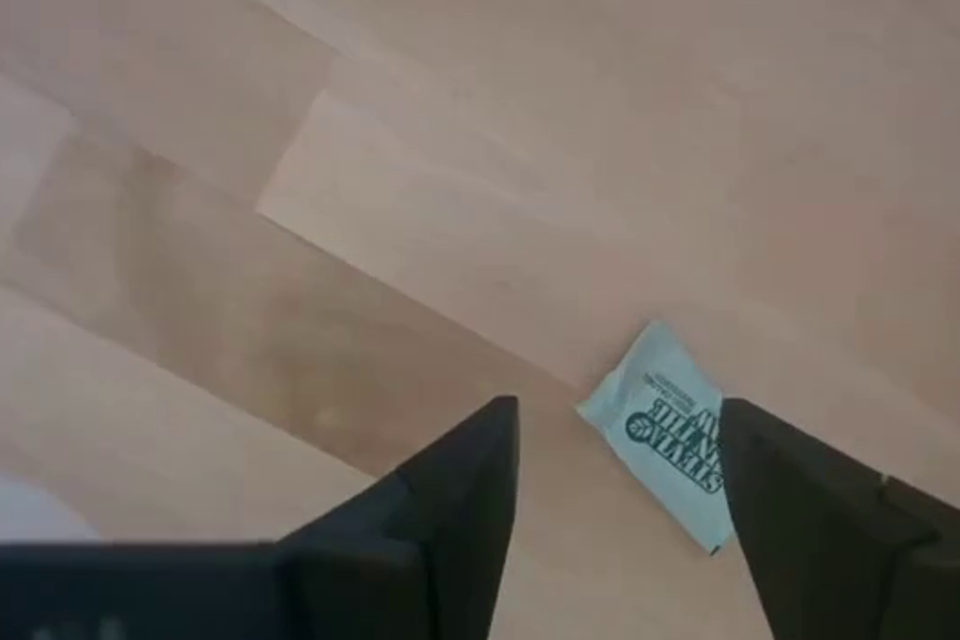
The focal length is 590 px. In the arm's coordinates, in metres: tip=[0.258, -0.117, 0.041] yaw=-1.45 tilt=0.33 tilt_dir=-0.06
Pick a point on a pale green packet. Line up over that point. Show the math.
Pale green packet: at (650, 408)
Spot straight below the gripper: (590, 386)
Offset right in the image ≈ 0.016 m
Offset up in the image ≈ -0.006 m
Image right, in the arm's axes = (cos(yaw), sin(yaw)) = (cos(-1.45), sin(-1.45)) = (0.121, -0.993)
Image up, in the arm's axes = (-sin(yaw), cos(yaw)) = (0.993, 0.121)
Move = offset right · image right + offset up · image up = 0.016 · (0.121, -0.993) + (-0.006) · (0.993, 0.121) = (-0.004, -0.017) m
Goal = tip + move = (0.258, -0.117) + (-0.004, -0.017) = (0.254, -0.134) m
Length of the move = √((-0.004)² + (-0.017)²) = 0.017 m
Lined up before moving (within 0.02 m)? 0.017 < 0.02, so yes
